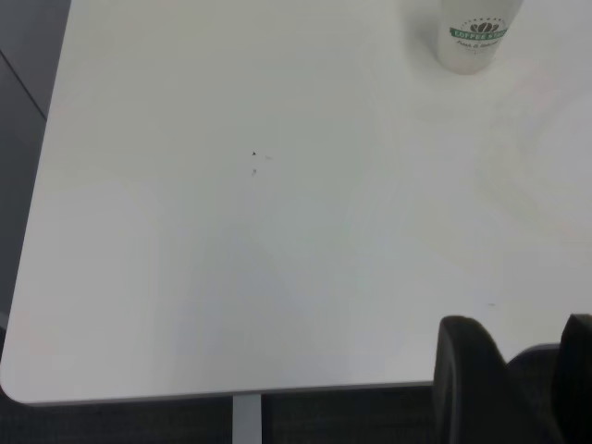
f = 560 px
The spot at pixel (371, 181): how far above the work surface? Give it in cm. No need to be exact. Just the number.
0
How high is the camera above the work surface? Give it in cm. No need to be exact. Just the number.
48
